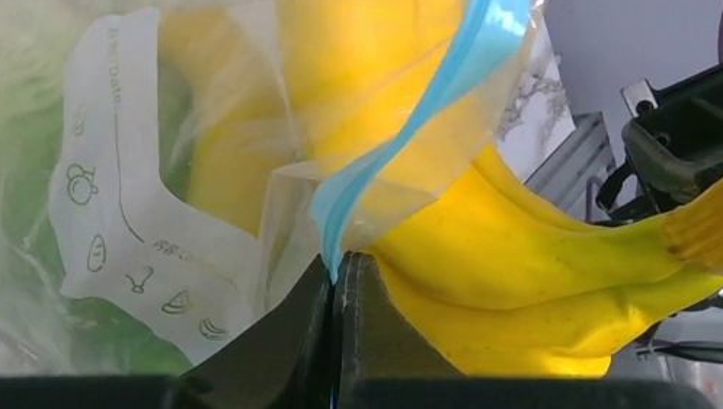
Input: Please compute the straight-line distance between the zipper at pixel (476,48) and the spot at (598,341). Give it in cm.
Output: Approximately 7.1 cm.
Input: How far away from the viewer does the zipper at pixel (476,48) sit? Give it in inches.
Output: Approximately 3.8 in.
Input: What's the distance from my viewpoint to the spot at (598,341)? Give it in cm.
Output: Approximately 13.1 cm.
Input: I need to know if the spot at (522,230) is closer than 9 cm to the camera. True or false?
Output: False.
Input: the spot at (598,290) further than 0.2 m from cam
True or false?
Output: False.
